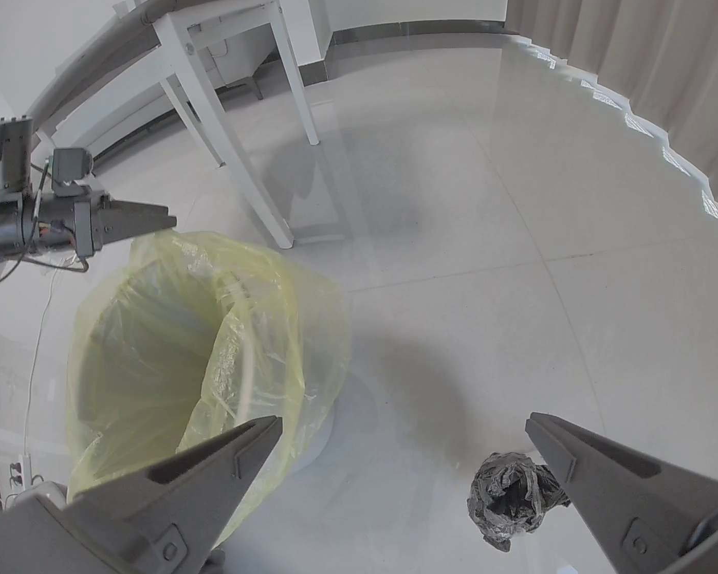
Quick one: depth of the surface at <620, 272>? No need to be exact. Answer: 0.35m
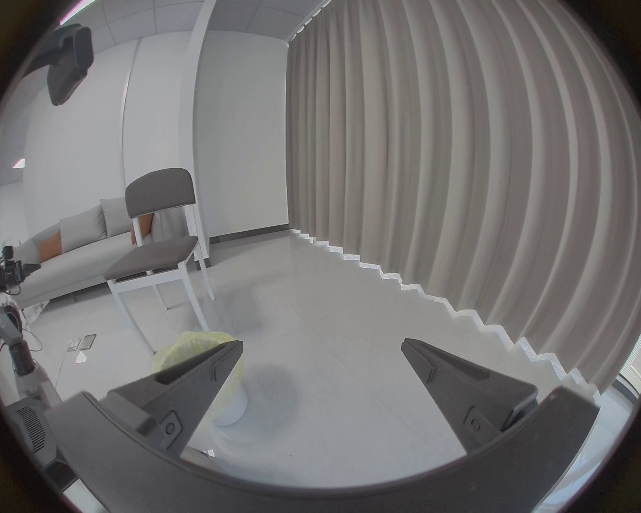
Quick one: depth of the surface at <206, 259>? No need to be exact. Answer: 1.38m
